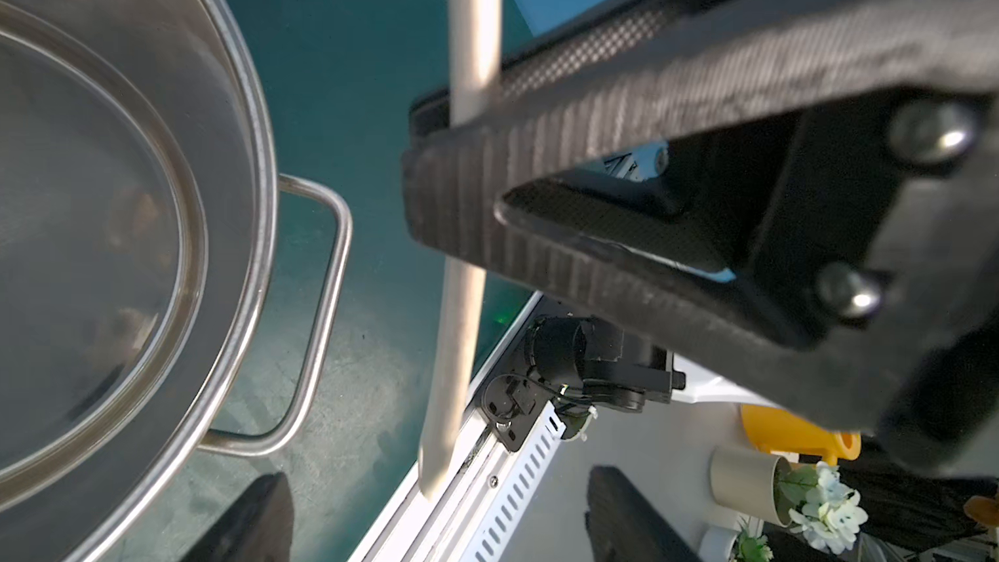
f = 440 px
**Am I, at my fingertips, closer than 0.1 metres to the pot near x=49, y=178?**
nope

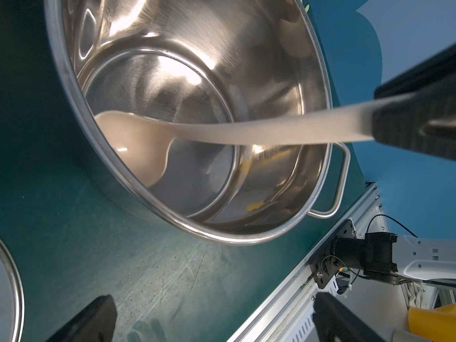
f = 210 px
**Am I, at my fingertips, closer than 0.041 metres to the spoon near x=346, y=127?**
nope

